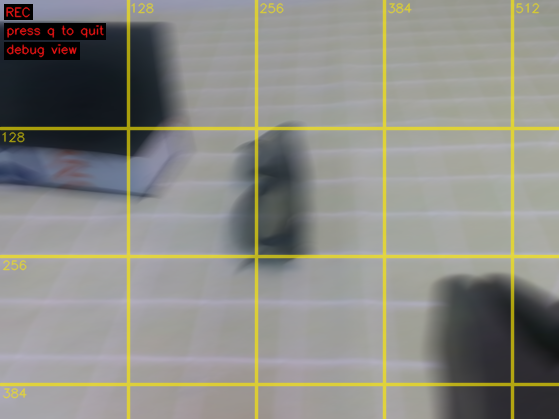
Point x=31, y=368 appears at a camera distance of 280 mm.
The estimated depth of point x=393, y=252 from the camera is 335 mm.
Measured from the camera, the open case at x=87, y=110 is 412 mm away.
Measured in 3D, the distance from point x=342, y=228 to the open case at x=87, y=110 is 219 mm.
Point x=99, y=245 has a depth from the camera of 352 mm.
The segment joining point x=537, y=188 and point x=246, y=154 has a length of 219 mm.
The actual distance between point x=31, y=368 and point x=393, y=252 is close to 219 mm.
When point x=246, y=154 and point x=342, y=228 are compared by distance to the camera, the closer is point x=342, y=228.
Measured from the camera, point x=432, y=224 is 353 mm away.
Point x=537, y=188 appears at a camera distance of 380 mm.
